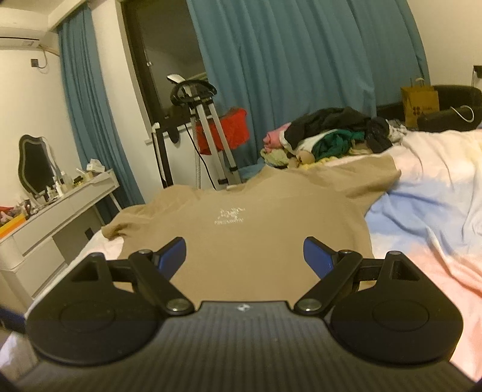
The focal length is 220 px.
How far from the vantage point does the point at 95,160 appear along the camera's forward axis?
159.4 centimetres

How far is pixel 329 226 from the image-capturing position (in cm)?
33.0

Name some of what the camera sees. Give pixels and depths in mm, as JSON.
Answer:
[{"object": "bed", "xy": [427, 229], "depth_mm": 244}]

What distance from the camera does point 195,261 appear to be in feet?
1.144

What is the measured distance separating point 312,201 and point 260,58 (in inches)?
50.74

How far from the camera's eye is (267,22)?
48.39 inches

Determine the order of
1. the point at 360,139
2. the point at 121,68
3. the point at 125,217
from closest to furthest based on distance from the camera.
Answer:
the point at 125,217 < the point at 360,139 < the point at 121,68

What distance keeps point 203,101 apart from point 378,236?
3.651 ft

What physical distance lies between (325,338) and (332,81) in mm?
1628

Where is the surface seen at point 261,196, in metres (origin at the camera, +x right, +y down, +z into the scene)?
(0.034, 0.017, 0.492)

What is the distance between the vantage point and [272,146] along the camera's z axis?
131.1 centimetres

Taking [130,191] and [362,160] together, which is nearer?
[362,160]

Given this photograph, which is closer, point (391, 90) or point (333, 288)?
point (333, 288)

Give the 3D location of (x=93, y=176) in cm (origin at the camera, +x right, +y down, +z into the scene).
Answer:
(-121.9, -9.7, 150.7)

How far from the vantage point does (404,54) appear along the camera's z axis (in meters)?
1.175

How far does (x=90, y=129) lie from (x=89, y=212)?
75.3 cm

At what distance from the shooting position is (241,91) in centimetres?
141.5

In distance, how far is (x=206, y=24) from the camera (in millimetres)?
1236
